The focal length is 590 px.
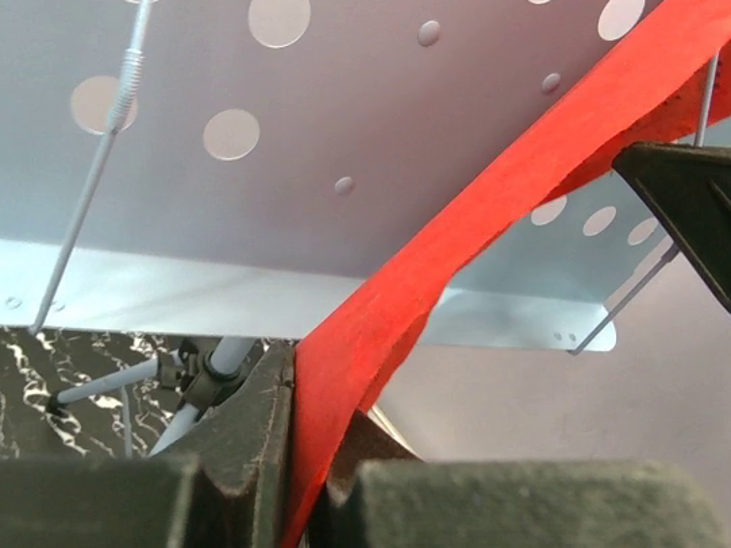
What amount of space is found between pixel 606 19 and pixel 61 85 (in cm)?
19.9

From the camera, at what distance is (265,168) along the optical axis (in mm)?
214

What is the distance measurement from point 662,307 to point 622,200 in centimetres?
36.5

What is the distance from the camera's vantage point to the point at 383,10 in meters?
0.19

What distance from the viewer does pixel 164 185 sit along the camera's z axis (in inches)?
7.90

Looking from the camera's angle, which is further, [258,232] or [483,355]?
[483,355]

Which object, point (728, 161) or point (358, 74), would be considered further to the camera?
point (728, 161)

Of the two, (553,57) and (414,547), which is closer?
(414,547)

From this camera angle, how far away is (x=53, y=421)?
1.921ft

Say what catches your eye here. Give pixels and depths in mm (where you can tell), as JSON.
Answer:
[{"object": "red sheet-music page", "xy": [496, 189]}, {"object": "music stand", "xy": [349, 80], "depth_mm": 204}]

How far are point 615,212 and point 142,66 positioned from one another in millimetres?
264

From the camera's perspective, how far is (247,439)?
0.279 ft

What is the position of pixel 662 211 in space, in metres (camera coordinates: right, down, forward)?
(0.126, -0.027, 0.263)

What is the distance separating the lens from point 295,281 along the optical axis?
25.6 centimetres

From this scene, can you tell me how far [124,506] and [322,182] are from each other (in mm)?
206

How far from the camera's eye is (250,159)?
0.21 metres

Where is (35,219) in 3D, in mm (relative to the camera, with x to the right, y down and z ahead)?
(-112, -19, 188)

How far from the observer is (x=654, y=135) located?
0.28 m
